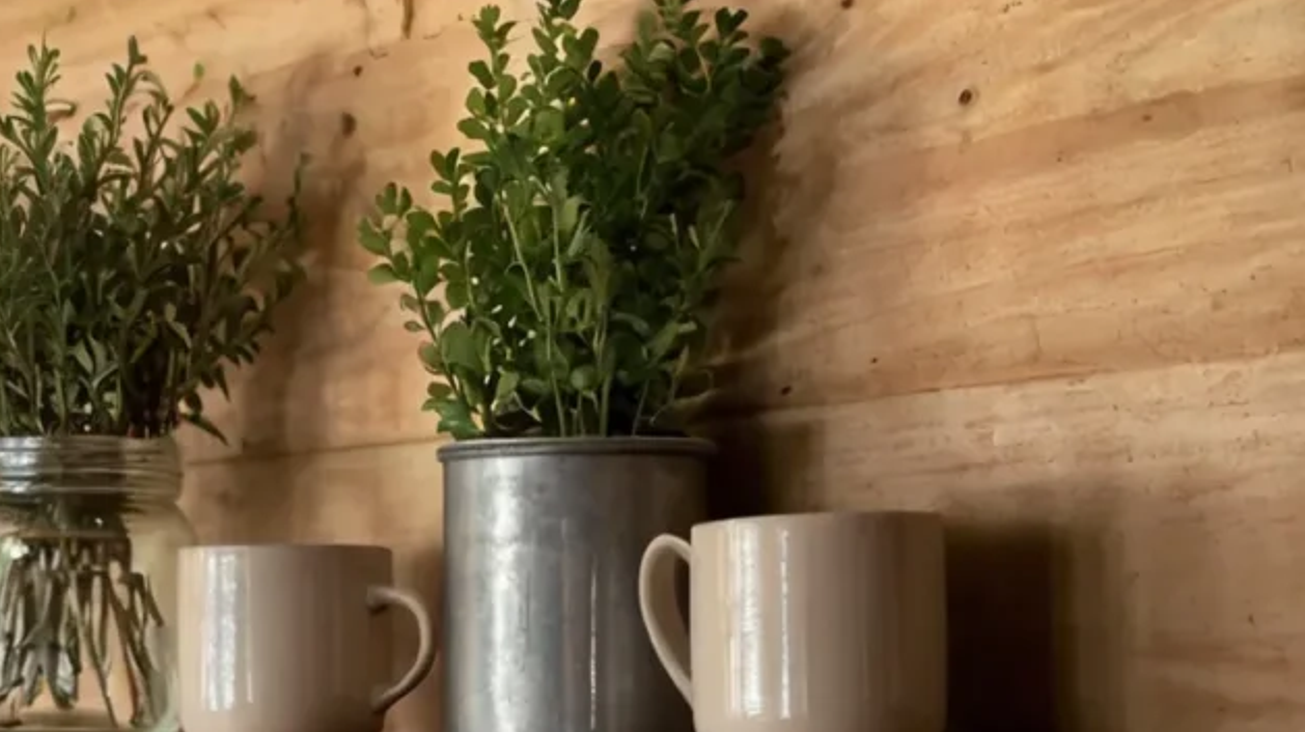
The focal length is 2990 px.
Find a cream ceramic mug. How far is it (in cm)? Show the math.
Location: (808, 643)
Edge pixels: (640, 592), (942, 681)
Size in pixels = √((942 − 640)² + (681 − 592)²) = 315 px
Physical size ≈ 11.0 cm
Distance from the camera = focal length × physical size ÷ size in pixels = 2990 × 11.0 ÷ 315 = 104.4 cm
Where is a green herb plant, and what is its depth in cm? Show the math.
Location: (65, 330)
Edge pixels: (52, 50), (65, 706)
Size in pixels = √((65 − 52)² + (706 − 50)²) = 656 px
Physical size ≈ 29.5 cm
Distance from the camera = focal length × physical size ÷ size in pixels = 2990 × 29.5 ÷ 656 = 134.5 cm
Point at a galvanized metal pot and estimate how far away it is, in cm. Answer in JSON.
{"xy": [563, 600], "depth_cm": 113.3}
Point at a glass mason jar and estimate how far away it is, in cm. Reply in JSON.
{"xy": [69, 594], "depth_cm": 133.1}
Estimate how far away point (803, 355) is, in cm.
117.5
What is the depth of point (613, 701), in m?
1.12
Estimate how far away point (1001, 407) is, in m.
1.12
